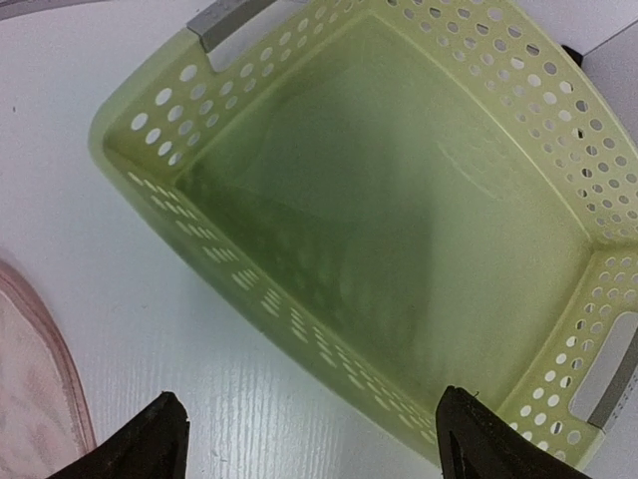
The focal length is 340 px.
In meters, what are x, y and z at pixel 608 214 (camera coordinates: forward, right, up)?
(0.184, 0.215, 0.019)

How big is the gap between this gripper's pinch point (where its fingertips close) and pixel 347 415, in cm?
11.6

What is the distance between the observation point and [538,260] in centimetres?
21.4

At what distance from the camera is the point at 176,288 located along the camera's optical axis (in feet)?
0.62

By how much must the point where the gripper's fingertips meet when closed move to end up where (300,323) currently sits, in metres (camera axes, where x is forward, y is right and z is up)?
(0.054, -0.006, 0.014)

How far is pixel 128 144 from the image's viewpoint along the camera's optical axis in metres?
0.13

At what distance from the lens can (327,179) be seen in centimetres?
20.1

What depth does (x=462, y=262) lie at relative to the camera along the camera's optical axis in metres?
0.21

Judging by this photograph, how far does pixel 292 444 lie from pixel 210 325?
0.296 ft

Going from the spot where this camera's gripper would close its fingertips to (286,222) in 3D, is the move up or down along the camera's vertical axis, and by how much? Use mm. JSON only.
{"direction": "up", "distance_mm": 62}

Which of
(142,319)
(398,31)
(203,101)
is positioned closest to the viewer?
(203,101)

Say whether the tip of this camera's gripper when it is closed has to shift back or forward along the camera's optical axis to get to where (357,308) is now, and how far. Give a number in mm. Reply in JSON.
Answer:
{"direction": "forward", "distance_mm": 103}

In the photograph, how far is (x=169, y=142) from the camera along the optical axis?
156mm

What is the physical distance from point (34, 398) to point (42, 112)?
20.6cm

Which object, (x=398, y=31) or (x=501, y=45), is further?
(x=398, y=31)

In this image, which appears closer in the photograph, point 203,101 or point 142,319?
point 203,101

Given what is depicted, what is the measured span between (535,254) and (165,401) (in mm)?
245

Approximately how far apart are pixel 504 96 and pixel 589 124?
0.06 meters

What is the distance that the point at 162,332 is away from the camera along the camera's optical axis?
185 mm

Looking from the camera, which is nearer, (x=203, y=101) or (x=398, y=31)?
(x=203, y=101)

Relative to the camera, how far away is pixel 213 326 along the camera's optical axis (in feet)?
0.62

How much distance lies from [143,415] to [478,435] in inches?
3.46

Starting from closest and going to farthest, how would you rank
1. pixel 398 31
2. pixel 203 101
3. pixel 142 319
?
pixel 203 101 < pixel 142 319 < pixel 398 31

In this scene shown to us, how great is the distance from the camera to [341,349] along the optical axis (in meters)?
0.18

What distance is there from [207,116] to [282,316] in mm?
111

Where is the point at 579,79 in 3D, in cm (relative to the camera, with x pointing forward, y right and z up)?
(13.7, 15.1, 9.1)

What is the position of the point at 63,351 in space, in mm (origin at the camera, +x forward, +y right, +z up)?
(174, -161, -72)
